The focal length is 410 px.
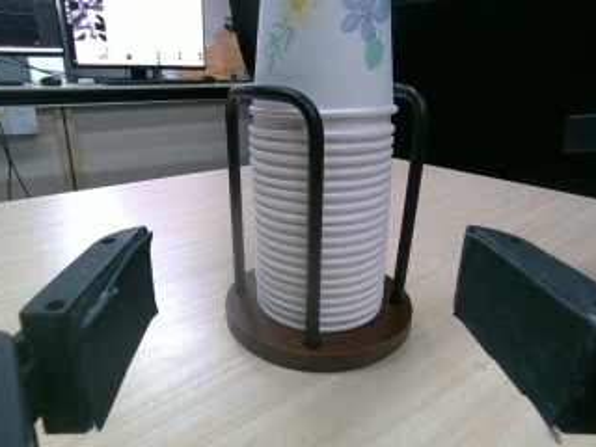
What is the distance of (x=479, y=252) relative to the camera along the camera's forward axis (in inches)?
3.86

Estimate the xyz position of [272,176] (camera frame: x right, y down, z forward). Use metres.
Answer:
(-0.012, -0.022, 0.189)

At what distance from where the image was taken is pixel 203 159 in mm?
1752

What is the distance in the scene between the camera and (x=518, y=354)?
8.5cm

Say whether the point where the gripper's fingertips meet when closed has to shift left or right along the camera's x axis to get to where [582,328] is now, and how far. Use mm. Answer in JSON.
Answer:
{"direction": "right", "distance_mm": 46}

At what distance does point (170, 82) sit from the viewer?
1.608 meters

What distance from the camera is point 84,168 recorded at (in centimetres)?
145.3

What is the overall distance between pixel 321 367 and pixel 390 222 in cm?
22.7

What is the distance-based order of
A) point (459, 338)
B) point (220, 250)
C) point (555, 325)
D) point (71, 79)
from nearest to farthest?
1. point (555, 325)
2. point (459, 338)
3. point (220, 250)
4. point (71, 79)

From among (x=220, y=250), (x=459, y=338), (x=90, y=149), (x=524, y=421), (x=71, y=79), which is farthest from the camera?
(x=71, y=79)

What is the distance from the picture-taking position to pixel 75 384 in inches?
2.30

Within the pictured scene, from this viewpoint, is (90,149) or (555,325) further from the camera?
(90,149)

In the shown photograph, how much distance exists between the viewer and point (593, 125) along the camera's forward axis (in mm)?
268

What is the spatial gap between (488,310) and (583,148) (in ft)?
0.779

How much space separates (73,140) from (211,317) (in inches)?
56.63

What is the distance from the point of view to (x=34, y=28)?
149.9 cm

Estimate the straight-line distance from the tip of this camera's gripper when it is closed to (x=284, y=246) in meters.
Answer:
0.085

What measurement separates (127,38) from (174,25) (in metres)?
0.221

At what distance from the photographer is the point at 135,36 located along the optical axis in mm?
1694

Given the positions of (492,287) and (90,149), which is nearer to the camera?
(492,287)

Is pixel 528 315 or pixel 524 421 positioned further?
pixel 524 421

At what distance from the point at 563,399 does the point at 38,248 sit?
0.352 metres

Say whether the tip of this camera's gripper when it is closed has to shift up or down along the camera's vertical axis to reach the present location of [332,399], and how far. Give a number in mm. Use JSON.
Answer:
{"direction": "down", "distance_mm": 71}

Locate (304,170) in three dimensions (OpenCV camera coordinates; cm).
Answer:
(0.2, -2.3, 18.0)

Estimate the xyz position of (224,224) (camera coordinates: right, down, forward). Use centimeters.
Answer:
(-7.1, 0.1, 38.0)

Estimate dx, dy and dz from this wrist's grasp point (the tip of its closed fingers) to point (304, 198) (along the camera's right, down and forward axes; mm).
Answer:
(2, -19, 71)

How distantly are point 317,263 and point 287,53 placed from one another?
9.2 cm
